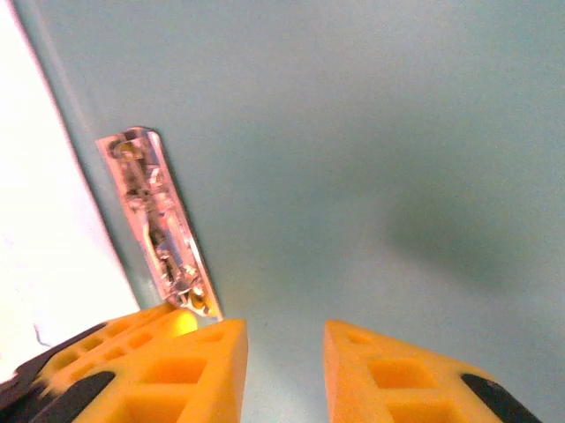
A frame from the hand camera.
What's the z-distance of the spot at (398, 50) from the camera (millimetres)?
81mm
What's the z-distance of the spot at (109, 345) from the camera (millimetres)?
156mm
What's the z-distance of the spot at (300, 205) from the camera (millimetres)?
115mm
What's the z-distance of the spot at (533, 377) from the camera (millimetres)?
98mm
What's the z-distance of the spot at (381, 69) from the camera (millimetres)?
84mm
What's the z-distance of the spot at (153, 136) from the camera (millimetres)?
138mm
